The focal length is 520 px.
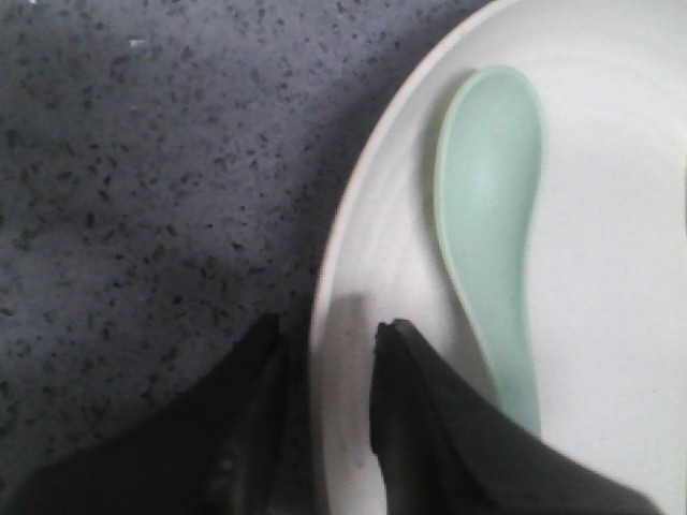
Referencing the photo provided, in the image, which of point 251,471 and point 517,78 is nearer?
point 251,471

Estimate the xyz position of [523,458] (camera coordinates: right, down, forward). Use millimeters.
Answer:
(23, 29, 69)

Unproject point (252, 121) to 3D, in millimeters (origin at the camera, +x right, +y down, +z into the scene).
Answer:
(-24, -29, 138)

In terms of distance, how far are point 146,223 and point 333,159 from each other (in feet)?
0.17

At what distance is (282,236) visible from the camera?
0.14 m

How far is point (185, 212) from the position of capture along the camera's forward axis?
0.423 feet

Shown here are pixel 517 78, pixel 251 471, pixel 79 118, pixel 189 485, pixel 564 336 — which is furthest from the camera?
pixel 564 336

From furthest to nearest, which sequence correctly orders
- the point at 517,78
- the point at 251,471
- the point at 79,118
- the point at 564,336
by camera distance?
the point at 564,336 > the point at 517,78 > the point at 79,118 > the point at 251,471

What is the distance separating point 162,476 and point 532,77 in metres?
0.15

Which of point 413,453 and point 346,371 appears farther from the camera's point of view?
point 346,371

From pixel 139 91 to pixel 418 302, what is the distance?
89 mm

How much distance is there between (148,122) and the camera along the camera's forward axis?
12.8cm

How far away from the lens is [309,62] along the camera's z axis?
146 millimetres

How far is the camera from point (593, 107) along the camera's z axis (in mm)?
177

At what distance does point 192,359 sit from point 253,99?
0.07 m

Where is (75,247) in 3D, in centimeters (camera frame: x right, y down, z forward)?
(-6.0, 0.3, 11.9)

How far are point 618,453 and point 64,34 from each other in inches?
8.07

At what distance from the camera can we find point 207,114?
0.13m

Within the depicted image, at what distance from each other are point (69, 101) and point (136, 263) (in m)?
0.04

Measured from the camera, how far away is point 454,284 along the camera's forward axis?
5.55 inches

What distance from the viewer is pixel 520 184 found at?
14.4 centimetres

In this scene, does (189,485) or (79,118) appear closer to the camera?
(189,485)

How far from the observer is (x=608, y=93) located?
17.7 cm
